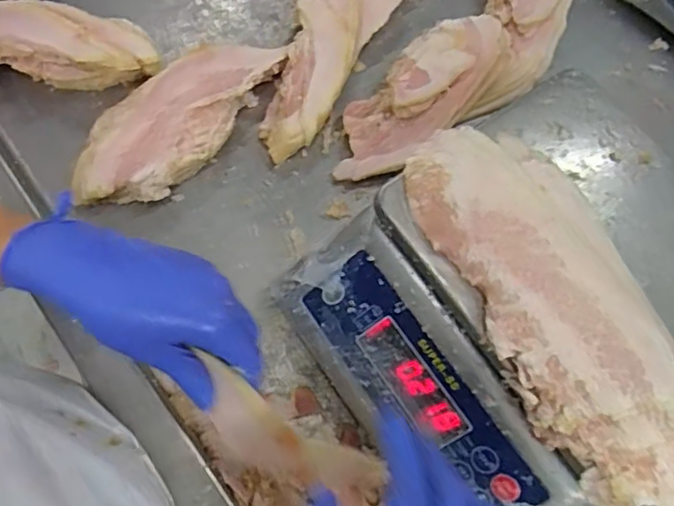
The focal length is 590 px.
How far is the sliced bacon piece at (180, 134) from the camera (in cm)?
49.1
